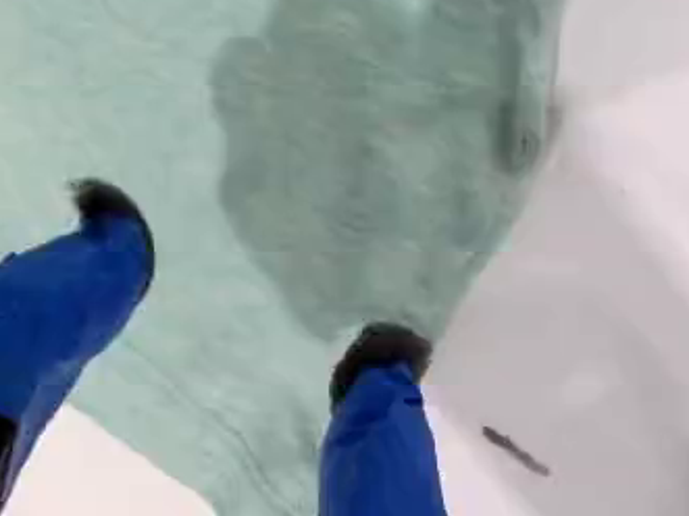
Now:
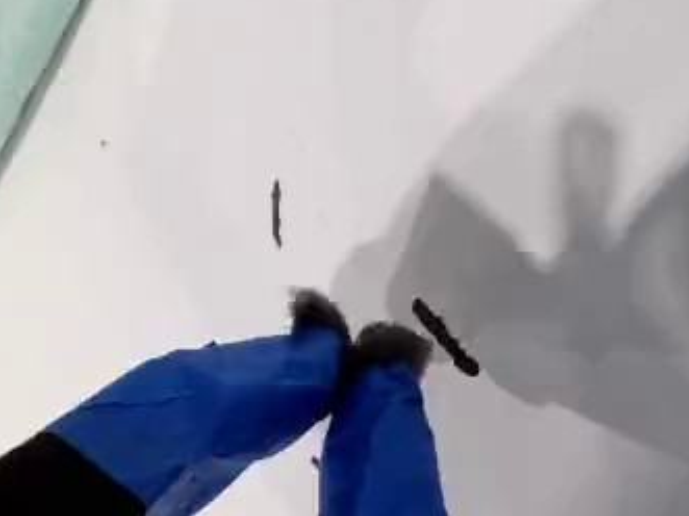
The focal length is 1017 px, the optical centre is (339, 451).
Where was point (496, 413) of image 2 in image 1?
[576, 468]
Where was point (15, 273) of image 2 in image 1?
[85, 440]
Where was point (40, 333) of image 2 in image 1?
[122, 484]
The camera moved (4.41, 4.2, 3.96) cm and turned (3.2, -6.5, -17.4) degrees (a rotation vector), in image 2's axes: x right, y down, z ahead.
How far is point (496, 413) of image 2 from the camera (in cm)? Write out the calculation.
Same point in image 1: (576, 468)
Lens distortion: small
Without the rotation = (576, 468) rotated by (-3.2, 6.5, 17.4) degrees = (676, 616)
Shift in y = 616 - 413 = 203 px
Pixels from centre = 616 - 451 = 165 px
Depth = (focal length × move down - pixels from centre × move ahead) / shift = (1017 × 4.2 - 165 × 3.96) / 203 = (4271.4 - 653.4) / 203 = 3618 / 203 = 17.8 cm
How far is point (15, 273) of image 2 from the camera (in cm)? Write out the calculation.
Same point in image 1: (85, 440)
Lens distortion: small
Without the rotation = (85, 440) rotated by (-3.2, 6.5, 17.4) degrees = (209, 439)
Shift in x = 209 - 15 = 194 px
Pixels from centre = 209 - 339 = -130 px
Depth = (focal length × move right - pixels from centre × move ahead) / shift = (1017 × 4.41 - (-130) × 3.96) / 194 = (4484.97 - (-514.8)) / 194 = 4999.77 / 194 = 25.8 cm
